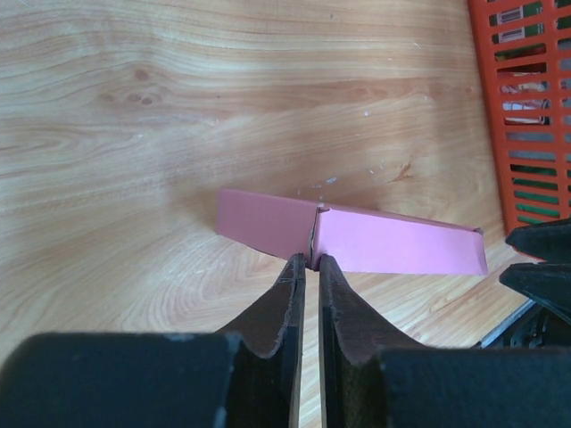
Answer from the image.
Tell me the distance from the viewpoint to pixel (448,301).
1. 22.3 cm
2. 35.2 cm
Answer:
2
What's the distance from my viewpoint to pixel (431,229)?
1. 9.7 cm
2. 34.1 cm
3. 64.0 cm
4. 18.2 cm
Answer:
4
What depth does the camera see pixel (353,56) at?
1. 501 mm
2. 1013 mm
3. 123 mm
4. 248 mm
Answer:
4
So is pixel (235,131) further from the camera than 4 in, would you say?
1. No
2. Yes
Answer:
2
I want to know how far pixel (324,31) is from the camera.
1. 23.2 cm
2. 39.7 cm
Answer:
1
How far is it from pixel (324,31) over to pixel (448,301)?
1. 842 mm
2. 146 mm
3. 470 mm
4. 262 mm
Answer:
4
